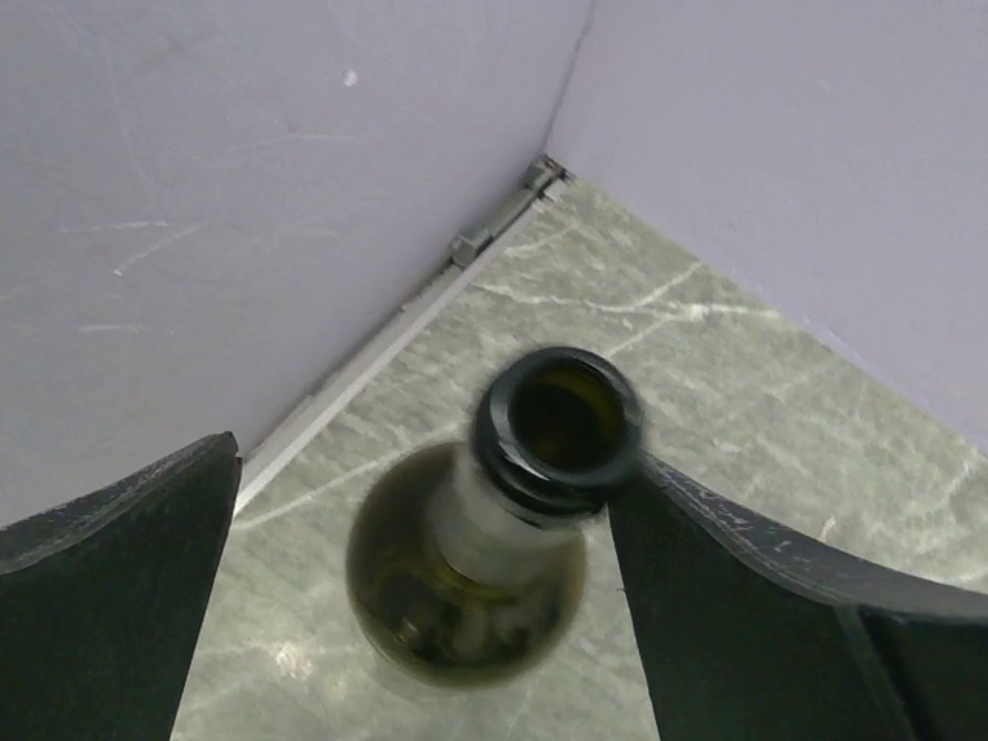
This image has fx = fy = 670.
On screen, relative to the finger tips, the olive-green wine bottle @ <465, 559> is lower.
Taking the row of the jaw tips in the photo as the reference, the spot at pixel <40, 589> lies below it.
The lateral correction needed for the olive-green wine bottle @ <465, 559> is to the right.
